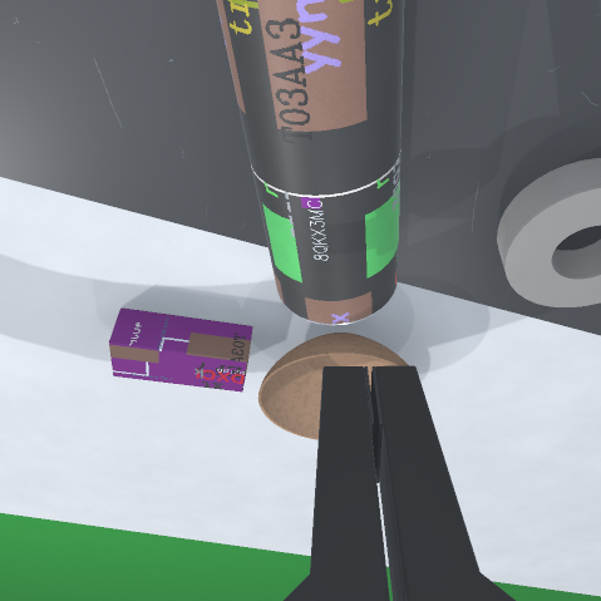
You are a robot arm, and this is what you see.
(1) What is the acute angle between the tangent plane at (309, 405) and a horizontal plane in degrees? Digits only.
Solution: 52
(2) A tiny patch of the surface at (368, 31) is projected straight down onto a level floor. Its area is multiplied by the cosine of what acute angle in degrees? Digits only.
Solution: 37
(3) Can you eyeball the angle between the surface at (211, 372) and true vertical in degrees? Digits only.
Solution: 90
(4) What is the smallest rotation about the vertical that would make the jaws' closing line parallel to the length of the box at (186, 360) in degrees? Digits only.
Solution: 12
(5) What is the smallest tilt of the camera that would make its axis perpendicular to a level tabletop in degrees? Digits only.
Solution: 48
